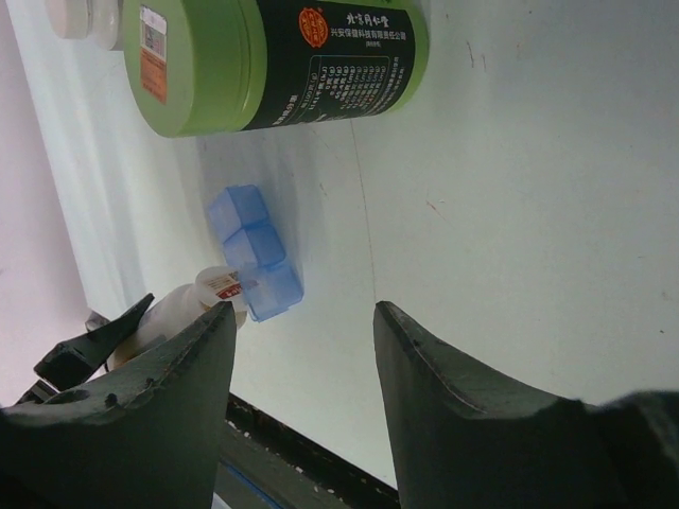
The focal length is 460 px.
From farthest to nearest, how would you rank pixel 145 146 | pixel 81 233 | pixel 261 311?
1. pixel 81 233
2. pixel 145 146
3. pixel 261 311

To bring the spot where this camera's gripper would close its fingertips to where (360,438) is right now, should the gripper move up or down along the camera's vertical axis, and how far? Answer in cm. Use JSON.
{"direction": "down", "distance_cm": 9.9}

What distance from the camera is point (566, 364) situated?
0.182m

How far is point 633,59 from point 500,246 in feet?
0.248

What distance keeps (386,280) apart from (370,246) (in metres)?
0.019

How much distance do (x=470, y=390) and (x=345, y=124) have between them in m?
0.177

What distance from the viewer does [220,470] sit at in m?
0.481

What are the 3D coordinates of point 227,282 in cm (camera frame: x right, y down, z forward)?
(-7.0, 1.7, 27.9)

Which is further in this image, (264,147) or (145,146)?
(145,146)

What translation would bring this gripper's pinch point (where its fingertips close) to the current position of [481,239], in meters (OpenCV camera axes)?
(0.070, -0.024, 0.045)

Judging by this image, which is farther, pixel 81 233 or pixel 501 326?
pixel 81 233

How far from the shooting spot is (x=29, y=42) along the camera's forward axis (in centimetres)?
61.0

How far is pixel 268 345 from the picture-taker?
34.4 cm

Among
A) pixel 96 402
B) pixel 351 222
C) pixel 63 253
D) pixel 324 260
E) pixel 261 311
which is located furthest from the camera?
pixel 63 253

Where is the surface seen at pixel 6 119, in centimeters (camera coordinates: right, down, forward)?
(-53.1, -21.6, 68.6)

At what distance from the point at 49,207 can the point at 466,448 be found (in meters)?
0.852

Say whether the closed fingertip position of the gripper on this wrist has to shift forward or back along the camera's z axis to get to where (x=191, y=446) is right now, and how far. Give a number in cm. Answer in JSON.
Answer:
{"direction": "back", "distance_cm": 6.0}

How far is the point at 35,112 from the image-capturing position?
71.1 centimetres

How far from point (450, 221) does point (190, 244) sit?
26.5 centimetres

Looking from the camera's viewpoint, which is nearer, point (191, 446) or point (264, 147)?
point (191, 446)

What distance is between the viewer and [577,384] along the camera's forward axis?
0.181m

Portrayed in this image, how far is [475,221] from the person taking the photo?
193mm

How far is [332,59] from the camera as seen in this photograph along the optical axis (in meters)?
0.153

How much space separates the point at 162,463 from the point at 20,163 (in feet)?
2.697

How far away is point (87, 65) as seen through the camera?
0.465 meters

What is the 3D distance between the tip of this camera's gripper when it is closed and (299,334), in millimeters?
165

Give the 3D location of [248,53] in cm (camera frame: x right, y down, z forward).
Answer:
(-2.6, -5.8, 13.0)
